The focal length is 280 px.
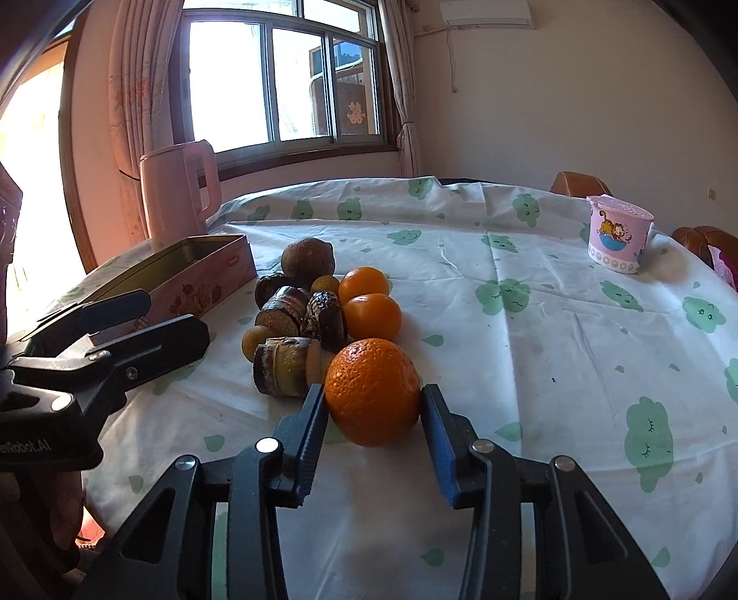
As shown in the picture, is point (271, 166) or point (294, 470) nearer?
point (294, 470)

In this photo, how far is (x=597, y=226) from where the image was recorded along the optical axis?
0.871 feet

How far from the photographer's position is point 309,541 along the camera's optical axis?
0.084 metres

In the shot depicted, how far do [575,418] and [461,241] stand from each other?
26.6 centimetres

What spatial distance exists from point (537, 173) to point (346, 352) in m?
2.499

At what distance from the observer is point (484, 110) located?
1769 millimetres

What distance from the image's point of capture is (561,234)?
344 millimetres

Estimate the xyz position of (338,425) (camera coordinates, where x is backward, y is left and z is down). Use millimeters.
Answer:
(-101, 13, 41)

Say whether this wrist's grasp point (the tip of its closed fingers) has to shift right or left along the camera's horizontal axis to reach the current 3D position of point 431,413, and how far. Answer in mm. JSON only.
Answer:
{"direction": "right", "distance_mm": 19}

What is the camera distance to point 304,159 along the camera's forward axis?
4.736 feet

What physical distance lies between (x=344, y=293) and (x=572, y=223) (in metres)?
0.381

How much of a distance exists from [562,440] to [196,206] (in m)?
0.638

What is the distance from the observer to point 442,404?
0.095m

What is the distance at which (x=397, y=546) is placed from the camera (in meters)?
0.081

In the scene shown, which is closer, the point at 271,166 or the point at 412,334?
the point at 412,334

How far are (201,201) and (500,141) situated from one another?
2324 millimetres

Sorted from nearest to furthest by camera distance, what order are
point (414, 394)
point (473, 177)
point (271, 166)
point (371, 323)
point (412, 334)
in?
point (414, 394), point (371, 323), point (412, 334), point (271, 166), point (473, 177)

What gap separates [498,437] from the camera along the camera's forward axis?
0.116 metres

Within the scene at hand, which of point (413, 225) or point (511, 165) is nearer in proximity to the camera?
point (413, 225)

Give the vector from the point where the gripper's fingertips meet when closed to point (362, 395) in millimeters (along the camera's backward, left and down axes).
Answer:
(32, 4, -9)

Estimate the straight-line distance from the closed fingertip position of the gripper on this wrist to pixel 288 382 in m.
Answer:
0.043

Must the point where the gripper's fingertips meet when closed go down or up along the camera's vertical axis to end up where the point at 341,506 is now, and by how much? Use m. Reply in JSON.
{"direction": "down", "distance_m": 0.041}

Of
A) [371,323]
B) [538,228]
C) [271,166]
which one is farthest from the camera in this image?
[271,166]

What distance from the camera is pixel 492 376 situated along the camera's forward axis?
150 mm

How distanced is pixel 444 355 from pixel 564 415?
8.2 cm

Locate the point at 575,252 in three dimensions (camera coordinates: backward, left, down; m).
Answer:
(-0.307, -0.278, -0.089)

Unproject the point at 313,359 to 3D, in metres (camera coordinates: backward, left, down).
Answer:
(-0.143, 0.030, 0.021)
